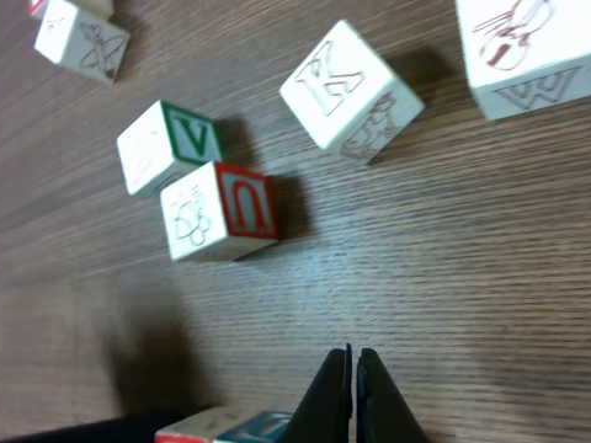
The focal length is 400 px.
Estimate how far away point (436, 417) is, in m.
0.129
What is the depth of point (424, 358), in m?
0.132
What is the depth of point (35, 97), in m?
0.275
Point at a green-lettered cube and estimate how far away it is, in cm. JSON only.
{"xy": [169, 142], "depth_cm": 15.7}
